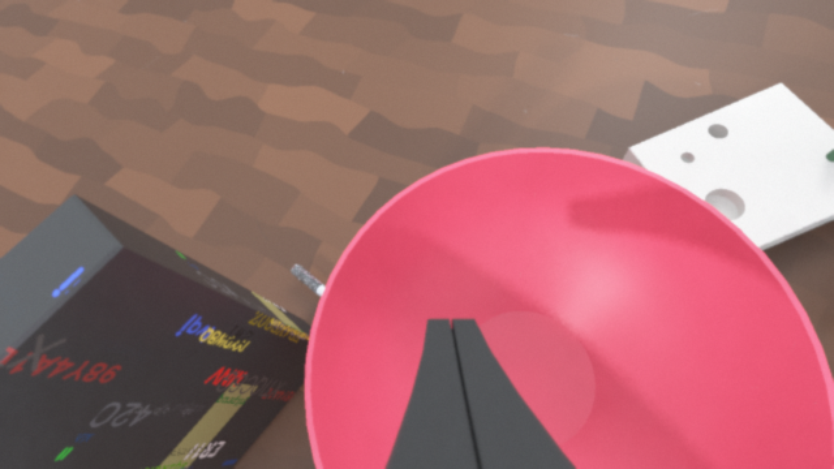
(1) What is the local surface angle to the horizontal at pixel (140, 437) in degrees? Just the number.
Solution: 90
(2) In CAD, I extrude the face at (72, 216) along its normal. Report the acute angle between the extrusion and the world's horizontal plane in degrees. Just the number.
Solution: 90
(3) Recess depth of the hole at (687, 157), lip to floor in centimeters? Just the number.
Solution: 0.5
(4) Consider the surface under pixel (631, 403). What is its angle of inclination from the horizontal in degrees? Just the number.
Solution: 33
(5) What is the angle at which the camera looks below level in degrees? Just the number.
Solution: 64
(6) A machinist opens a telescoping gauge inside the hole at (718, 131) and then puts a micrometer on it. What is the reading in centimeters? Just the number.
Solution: 0.9
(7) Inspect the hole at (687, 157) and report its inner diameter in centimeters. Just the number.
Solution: 0.6
